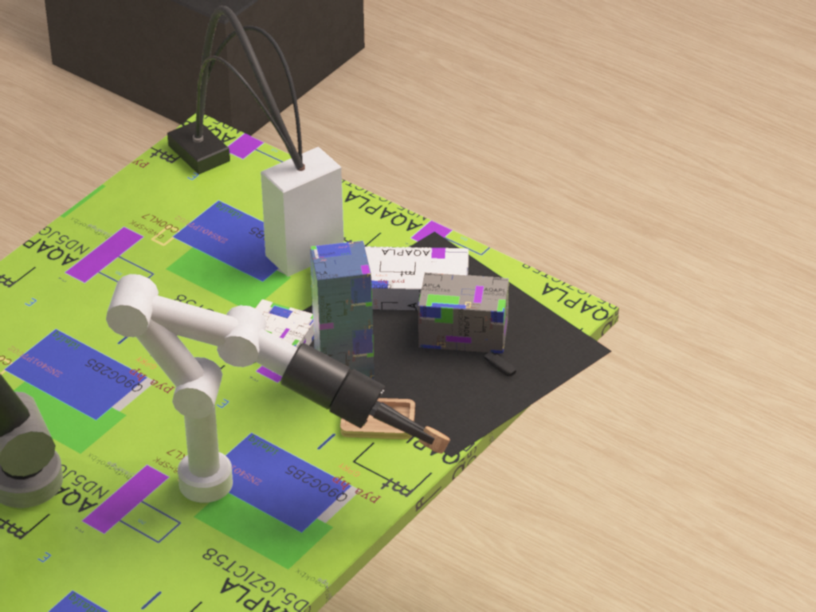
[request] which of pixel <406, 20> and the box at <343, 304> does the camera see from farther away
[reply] pixel <406, 20>
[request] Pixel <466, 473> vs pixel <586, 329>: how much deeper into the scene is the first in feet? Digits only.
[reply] 2.3
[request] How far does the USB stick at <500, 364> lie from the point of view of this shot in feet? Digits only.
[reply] 11.9
